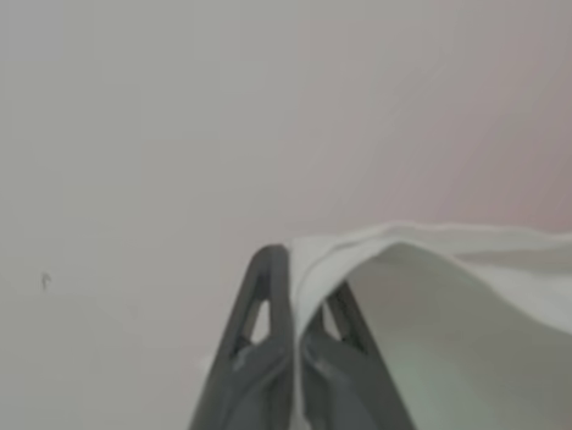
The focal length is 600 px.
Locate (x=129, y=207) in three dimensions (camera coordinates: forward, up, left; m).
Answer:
(0.318, 0.004, 0.082)

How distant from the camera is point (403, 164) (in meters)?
0.324

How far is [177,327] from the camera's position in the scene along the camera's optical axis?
342 mm

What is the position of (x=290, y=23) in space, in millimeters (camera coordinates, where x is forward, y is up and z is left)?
(304, 99, -2)

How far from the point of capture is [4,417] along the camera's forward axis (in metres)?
0.354

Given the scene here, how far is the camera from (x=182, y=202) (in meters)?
0.319

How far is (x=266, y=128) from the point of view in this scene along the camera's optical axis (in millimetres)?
311

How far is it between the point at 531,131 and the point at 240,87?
0.517 feet

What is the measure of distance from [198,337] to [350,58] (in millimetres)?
178

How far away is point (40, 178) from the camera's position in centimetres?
31.4

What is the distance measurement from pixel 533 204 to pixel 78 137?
248 mm

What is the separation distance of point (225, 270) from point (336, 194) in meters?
0.074

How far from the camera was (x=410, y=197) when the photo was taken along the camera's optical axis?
32.9 centimetres

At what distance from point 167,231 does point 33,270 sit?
0.076 metres

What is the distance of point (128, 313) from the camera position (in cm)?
33.5

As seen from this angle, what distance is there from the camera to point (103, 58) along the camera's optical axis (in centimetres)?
30.3

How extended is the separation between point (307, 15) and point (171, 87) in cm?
8.0

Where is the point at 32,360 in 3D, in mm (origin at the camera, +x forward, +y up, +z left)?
(343, -82, 142)
